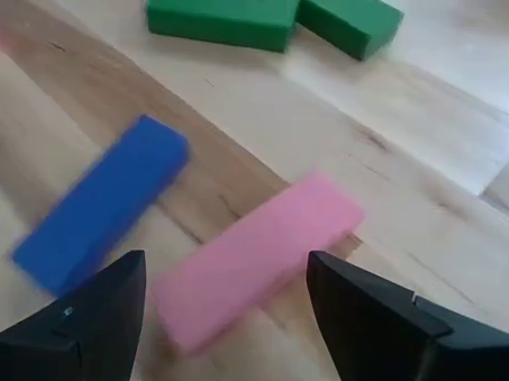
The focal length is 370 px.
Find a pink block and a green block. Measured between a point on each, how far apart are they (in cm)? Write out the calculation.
Pink block: at (252, 260), depth ≈ 12.1 cm
Green block: at (356, 24), depth ≈ 16.3 cm
Offset across the image ≈ 11.2 cm
Depth offset = 16.3 − 12.1 = 4.2 cm
Total distance = √(offset across the image² + depth offset²) = √(11.2² + 4.2²) = 12.0 cm
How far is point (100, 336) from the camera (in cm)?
6.9
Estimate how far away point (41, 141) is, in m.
0.168
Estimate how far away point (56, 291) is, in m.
0.121
